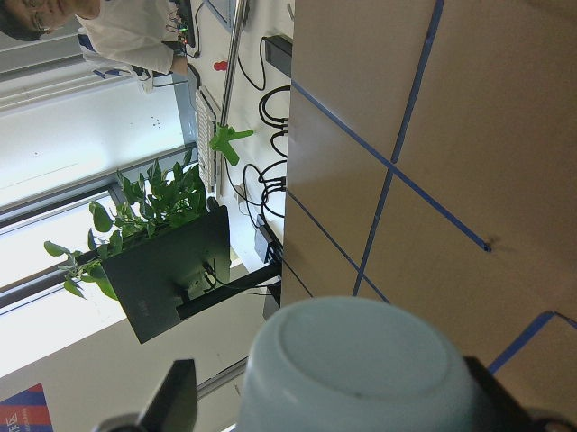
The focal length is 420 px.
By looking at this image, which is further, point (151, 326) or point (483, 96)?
point (151, 326)

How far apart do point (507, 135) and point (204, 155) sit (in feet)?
3.736

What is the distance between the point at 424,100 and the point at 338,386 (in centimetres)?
41.1

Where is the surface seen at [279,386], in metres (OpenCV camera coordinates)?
(-0.003, 0.043, 0.107)

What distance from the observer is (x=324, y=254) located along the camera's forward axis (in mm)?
818

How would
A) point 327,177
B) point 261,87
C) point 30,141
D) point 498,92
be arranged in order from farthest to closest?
point 30,141 → point 261,87 → point 327,177 → point 498,92

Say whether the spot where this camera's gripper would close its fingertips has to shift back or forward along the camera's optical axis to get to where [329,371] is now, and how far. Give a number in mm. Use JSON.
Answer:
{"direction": "back", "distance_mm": 53}

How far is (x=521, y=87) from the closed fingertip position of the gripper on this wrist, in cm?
31.8

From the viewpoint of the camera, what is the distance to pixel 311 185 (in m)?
0.751

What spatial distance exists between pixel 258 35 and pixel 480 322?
0.667 meters

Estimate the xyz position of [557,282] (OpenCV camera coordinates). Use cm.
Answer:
(25.6, 6.4, 40.1)

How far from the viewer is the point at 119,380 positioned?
235.4cm

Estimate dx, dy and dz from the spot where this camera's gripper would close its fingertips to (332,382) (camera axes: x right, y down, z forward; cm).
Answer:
(-0.1, -1.6, -5.6)

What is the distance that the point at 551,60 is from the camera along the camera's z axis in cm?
32.8

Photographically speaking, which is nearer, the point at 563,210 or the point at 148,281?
the point at 563,210

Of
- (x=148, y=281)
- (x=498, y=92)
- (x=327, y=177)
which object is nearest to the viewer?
(x=498, y=92)

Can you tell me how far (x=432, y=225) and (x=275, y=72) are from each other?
48.8 centimetres

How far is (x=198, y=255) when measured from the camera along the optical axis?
1.097 metres

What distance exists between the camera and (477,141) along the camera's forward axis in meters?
0.416

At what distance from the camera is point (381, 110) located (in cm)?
51.8

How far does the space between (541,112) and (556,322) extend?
21.4 cm

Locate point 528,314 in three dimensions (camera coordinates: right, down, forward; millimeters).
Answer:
(254, 105, 447)

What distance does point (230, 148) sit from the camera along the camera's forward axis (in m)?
1.056

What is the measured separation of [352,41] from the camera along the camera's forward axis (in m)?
0.515

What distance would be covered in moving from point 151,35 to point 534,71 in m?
1.386

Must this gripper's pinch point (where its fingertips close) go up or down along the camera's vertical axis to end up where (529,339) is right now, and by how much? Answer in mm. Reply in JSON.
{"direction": "down", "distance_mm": 79}

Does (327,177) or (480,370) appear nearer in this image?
(480,370)
